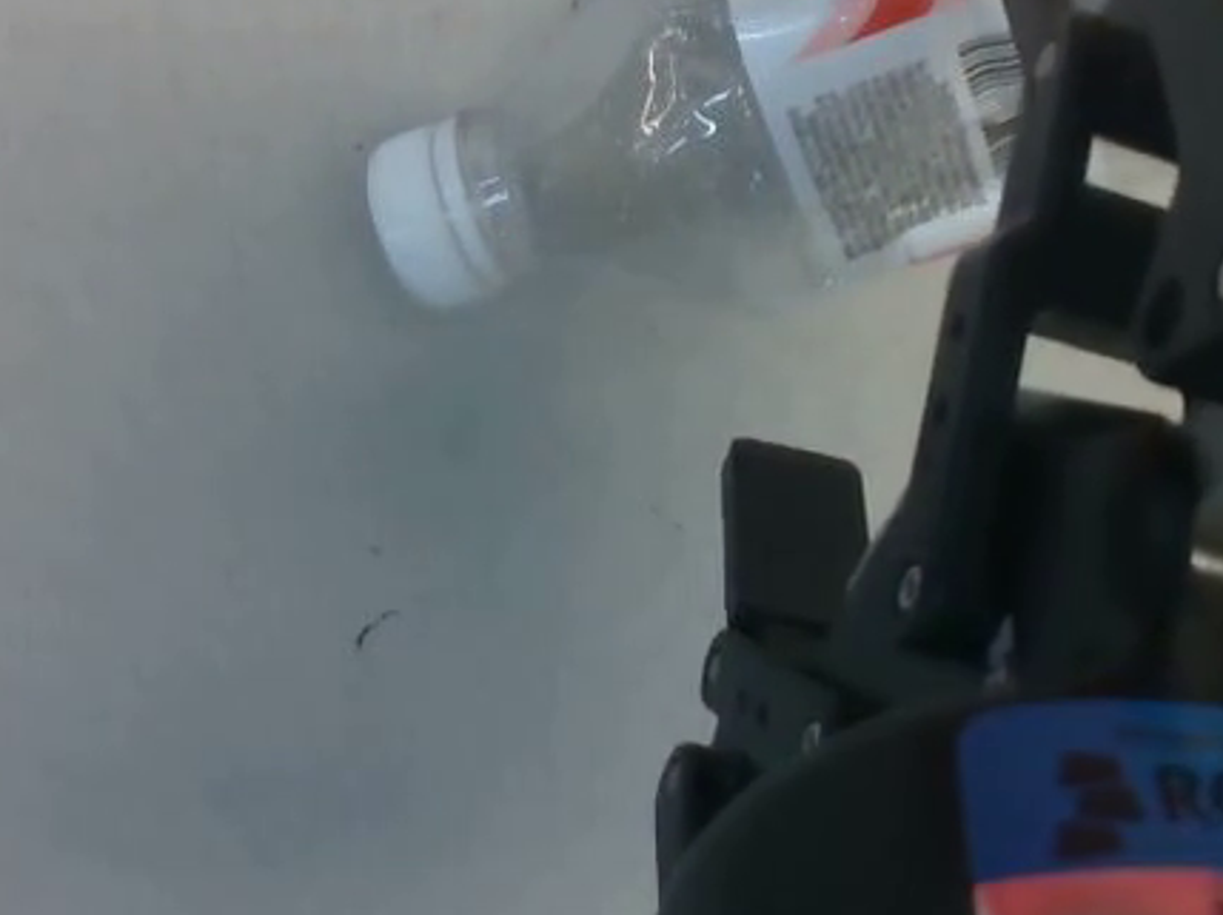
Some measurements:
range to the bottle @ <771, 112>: 26.7 centimetres
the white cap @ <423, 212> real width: 1.7 centimetres
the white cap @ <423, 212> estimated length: 3.1 centimetres
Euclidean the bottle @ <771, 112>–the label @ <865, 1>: 2.2 centimetres
